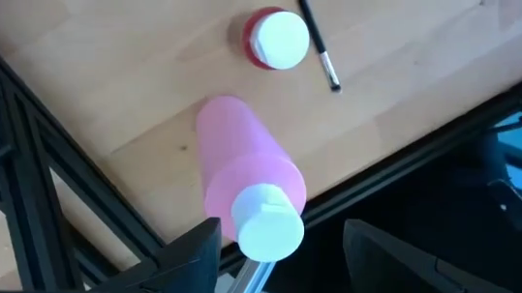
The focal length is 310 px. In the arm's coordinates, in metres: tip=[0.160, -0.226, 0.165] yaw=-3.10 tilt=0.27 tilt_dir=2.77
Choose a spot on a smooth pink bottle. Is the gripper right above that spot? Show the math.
Smooth pink bottle: pixel (242, 174)
Going straight down, the gripper lands at: (276, 222)
Gap right in the image: about -0.006 m
Gap up in the image: about 0.006 m
Image right, in the arm's axes = (cos(yaw), sin(yaw)) = (cos(-3.10), sin(-3.10)) = (-0.999, -0.042)
Image up, in the arm's axes = (-sin(yaw), cos(yaw)) = (0.042, -0.999)
Move = gap right * image right + gap up * image up = -0.006 * (-0.999, -0.042) + 0.006 * (0.042, -0.999) = (0.006, -0.006) m
New position = tip + move = (0.160, -0.226) + (0.006, -0.006) = (0.166, -0.232) m
Distance to move = sqrt(0.006^2 + (-0.006)^2) = 0.008 m
Lined up (within 0.02 m)? 0.008 < 0.02, so yes
